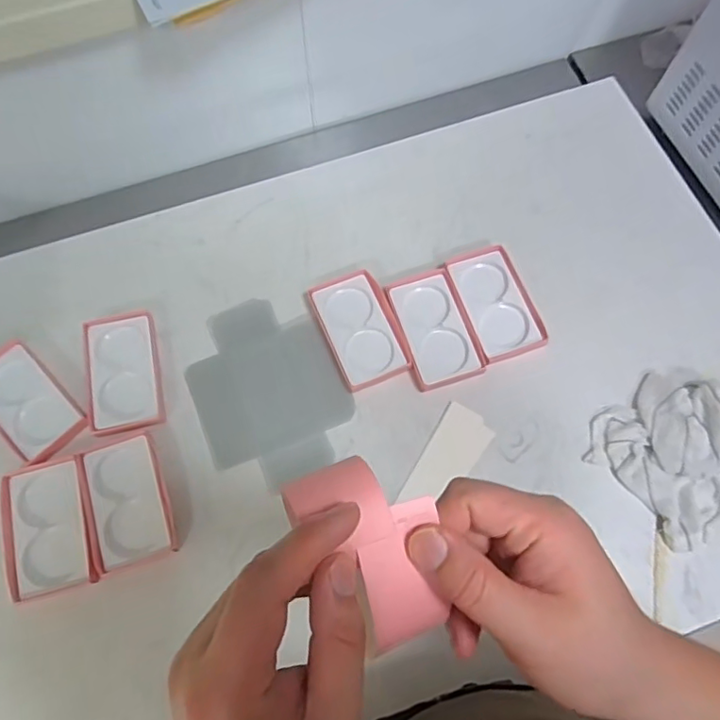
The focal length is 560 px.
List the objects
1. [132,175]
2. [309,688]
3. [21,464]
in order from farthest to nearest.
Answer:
[132,175]
[21,464]
[309,688]

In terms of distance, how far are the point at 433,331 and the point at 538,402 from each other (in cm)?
15.2

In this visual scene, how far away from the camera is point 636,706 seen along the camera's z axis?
232mm

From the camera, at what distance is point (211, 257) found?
2.474ft

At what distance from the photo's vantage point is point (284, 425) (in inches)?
26.82

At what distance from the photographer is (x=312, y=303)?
0.71 meters

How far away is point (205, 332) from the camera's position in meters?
0.72

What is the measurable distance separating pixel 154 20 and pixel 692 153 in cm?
70.3

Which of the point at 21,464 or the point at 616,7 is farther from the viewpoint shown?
the point at 616,7

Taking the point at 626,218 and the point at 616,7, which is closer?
the point at 626,218

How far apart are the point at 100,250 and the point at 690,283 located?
2.544ft

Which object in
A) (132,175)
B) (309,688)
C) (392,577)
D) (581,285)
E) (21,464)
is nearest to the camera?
(309,688)

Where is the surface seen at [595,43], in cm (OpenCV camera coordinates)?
(36.7, -49.2, 88.4)

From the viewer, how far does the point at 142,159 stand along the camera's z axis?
0.80m

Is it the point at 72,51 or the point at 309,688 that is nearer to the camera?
the point at 309,688

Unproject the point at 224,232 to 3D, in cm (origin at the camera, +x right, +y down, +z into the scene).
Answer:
(-18.5, -17.3, 76.8)

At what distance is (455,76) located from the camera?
36.34 inches

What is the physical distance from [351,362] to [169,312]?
0.24 m

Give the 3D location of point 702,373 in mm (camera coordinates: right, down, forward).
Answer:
(420, 16, 693)

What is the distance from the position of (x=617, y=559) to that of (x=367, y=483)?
0.50 metres

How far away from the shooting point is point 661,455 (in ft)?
2.13

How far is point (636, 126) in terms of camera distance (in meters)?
0.81

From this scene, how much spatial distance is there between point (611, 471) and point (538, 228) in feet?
1.07
